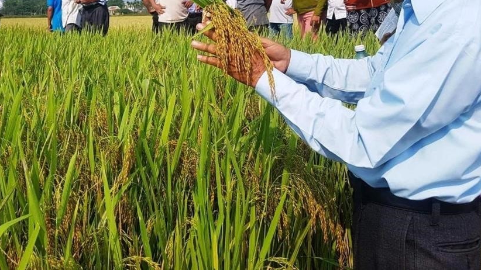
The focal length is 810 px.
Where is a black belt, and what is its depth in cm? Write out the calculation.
Pixel: (410, 203)
Endpoints: (354, 190), (477, 209)
Size in pixels = sqrt((477 - 354)**2 + (209 - 190)**2) = 124 px
True size ~ 25.9 cm
Depth = focal length * true size / size in pixels = 810 * 25.9 / 124 = 169.2 cm
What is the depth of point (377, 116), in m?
1.56
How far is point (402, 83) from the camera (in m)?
1.54
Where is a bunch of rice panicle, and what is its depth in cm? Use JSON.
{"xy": [224, 26], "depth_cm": 178.0}
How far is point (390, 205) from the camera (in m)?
1.69
